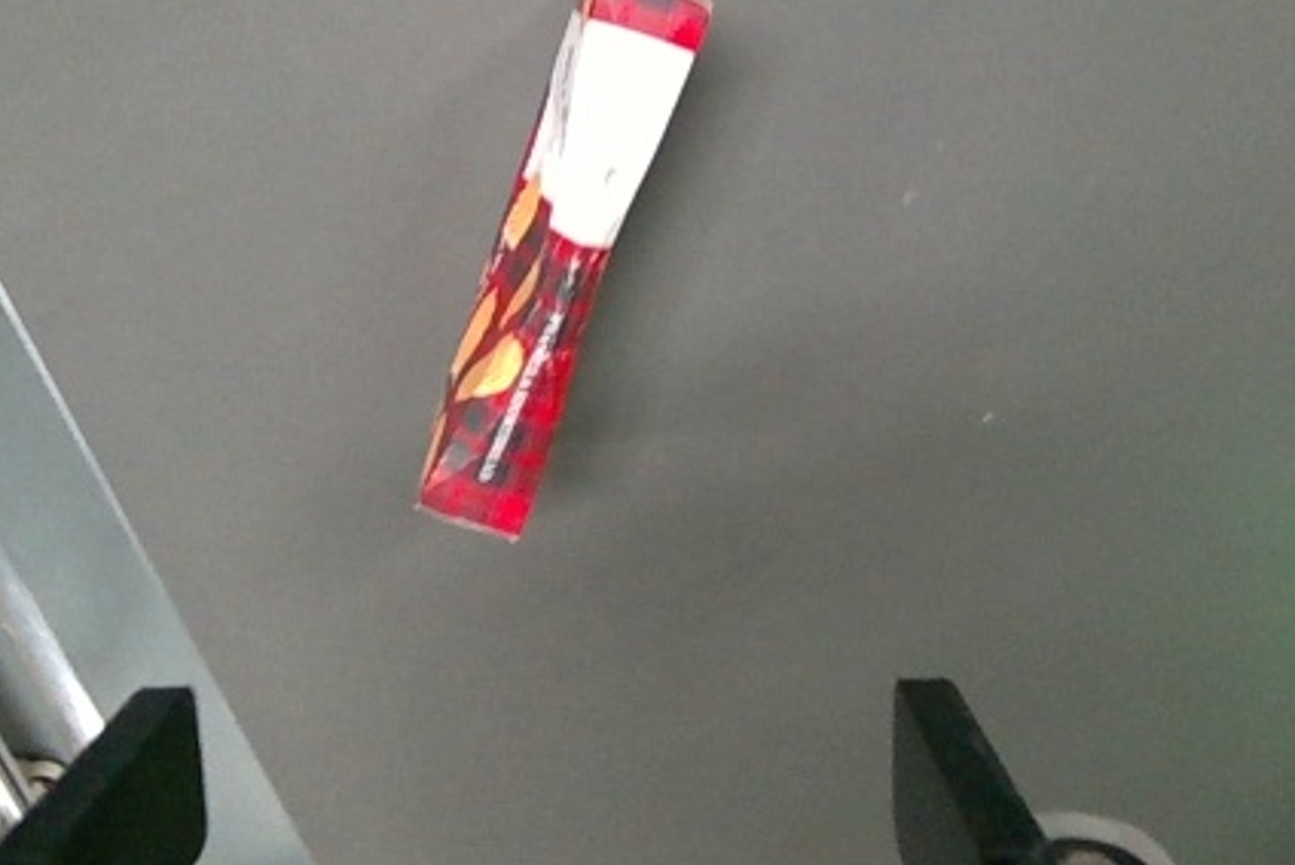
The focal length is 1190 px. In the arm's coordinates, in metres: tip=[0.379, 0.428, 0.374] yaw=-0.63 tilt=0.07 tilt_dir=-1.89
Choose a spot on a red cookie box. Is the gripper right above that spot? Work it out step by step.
Red cookie box: pixel (563, 249)
Going straight down, the gripper lands at: (571, 299)
Gap right in the image ≈ -0.002 m
Gap up in the image ≈ 0.017 m
Image right, in the arm's axes = (cos(yaw), sin(yaw)) = (cos(-0.63), sin(-0.63)) = (0.808, -0.589)
Image up, in the arm's axes = (-sin(yaw), cos(yaw)) = (0.589, 0.808)
Move = gap right × image right + gap up × image up = -0.002 × (0.808, -0.589) + 0.017 × (0.589, 0.808) = (0.008, 0.015) m
New position = tip + move = (0.379, 0.428) + (0.008, 0.015) = (0.387, 0.443) m
Distance to move = √(0.008² + 0.015²) = 0.017 m
Lined up (within 0.02 m)? 0.017 < 0.02, so yes
